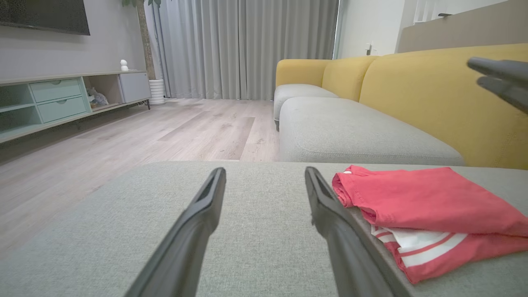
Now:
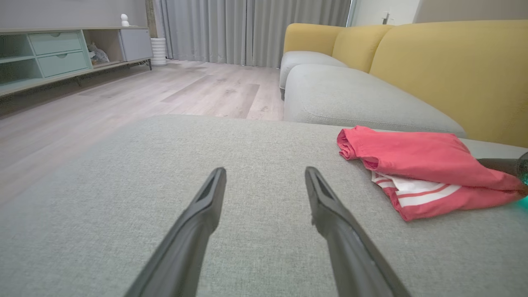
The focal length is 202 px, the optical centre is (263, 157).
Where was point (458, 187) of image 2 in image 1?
[464, 235]
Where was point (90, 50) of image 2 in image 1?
[89, 94]
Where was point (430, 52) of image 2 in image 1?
[415, 80]
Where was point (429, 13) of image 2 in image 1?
[411, 42]
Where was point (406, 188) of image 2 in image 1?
[408, 244]
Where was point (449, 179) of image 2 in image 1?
[454, 228]
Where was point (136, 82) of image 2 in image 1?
[134, 122]
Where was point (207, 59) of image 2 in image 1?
[203, 96]
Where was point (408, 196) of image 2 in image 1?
[412, 253]
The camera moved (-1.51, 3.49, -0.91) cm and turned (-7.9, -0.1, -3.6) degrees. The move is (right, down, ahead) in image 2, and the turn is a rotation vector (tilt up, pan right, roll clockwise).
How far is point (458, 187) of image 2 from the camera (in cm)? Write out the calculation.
Same point in image 1: (464, 235)
Lens distortion: too large to triangulate
Estimated depth ≈ 23.1 cm
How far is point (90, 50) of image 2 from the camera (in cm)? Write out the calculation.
Same point in image 1: (89, 94)
Lens distortion: too large to triangulate
Estimated depth ≈ 187.1 cm
